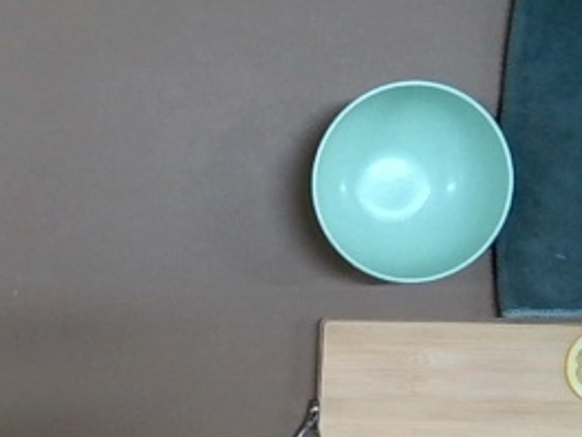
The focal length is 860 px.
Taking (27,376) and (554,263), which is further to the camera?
(554,263)

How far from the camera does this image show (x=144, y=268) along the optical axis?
0.616 metres

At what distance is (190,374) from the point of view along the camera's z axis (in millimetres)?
622

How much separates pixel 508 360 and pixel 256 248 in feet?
0.651

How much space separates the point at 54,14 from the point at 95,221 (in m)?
0.152

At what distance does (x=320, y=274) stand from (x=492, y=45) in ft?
0.666

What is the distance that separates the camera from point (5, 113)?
60.0 centimetres

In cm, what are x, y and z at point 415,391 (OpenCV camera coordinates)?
(8.8, 12.6, 63.6)

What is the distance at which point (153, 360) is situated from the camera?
61.7 cm

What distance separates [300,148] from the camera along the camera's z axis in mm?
632

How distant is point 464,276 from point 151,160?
24.3cm

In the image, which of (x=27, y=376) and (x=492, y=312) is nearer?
(x=27, y=376)

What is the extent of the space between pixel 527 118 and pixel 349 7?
0.491ft

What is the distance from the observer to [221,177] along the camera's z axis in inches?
24.57

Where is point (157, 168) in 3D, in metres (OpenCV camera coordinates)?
(-0.097, -0.036, 0.617)

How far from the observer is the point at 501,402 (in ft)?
2.117

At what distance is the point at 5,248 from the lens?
0.601m

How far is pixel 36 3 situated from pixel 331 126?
228 mm

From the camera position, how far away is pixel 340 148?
0.610 meters

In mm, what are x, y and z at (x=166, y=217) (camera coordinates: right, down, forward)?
(-91, -1, 618)

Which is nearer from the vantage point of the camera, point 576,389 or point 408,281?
point 408,281
